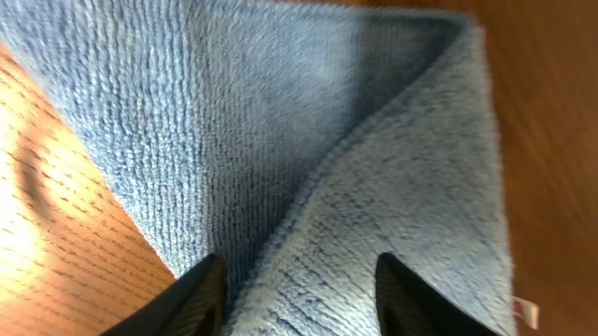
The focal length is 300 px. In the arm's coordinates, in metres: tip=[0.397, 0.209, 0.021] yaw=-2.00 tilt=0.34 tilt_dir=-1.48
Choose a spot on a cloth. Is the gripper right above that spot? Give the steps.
Cloth: pixel (281, 122)
Spot straight below the gripper: (278, 243)
Offset right in the picture ~ 0.002 m
Offset up in the picture ~ 0.046 m
Picture right, in the arm's axes = (cos(yaw), sin(yaw)) = (cos(-2.00), sin(-2.00)) = (-0.416, -0.909)
Picture up, in the arm's axes = (-sin(yaw), cos(yaw)) = (0.909, -0.416)
Move = offset right * picture right + offset up * picture up = 0.002 * (-0.416, -0.909) + 0.046 * (0.909, -0.416) = (0.041, -0.021) m
Target = tip + move = (0.397, 0.209) + (0.041, -0.021) = (0.438, 0.188) m
Length of the move = sqrt(0.041**2 + (-0.021)**2) = 0.046 m
Lined up (within 0.02 m)? 0.046 >= 0.02, so no
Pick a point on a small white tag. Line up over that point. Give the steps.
Small white tag: pixel (526, 309)
Spot straight below the gripper: (278, 243)
Offset right in the picture ~ 0.152 m
Offset up in the picture ~ -0.071 m
Picture right, in the arm's axes = (cos(yaw), sin(yaw)) = (cos(-2.00), sin(-2.00)) = (-0.416, -0.909)
Picture up, in the arm's axes = (-sin(yaw), cos(yaw)) = (0.909, -0.416)
Move = offset right * picture right + offset up * picture up = 0.152 * (-0.416, -0.909) + (-0.071) * (0.909, -0.416) = (-0.128, -0.109) m
Target = tip + move = (0.397, 0.209) + (-0.128, -0.109) = (0.269, 0.100) m
Length of the move = sqrt((-0.128)**2 + (-0.109)**2) = 0.168 m
Lined up to begin with (within 0.02 m)? 0.168 >= 0.02, so no
